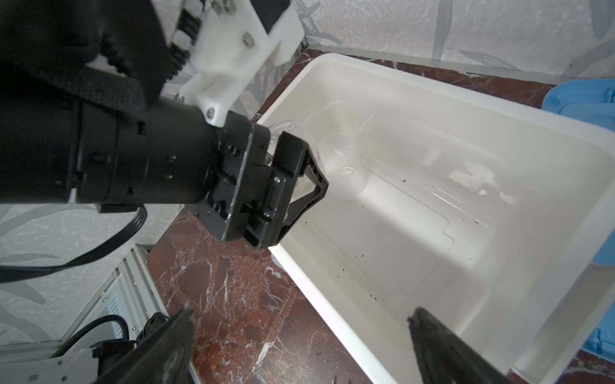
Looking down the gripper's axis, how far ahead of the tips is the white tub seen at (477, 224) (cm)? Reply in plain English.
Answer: Projected onto the approach axis, the distance from the fingertips to the white tub seen at (477, 224) comes to 18.9 cm.
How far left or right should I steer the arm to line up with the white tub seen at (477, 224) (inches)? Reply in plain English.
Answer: Seen from the wrist camera, the white tub seen at (477, 224) is offset from the fingertips by 10.0 in right.
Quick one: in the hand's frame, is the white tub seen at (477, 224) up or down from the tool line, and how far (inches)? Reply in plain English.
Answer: The up/down offset of the white tub seen at (477, 224) from the tool axis, in the gripper's own frame, is 3.4 in down.
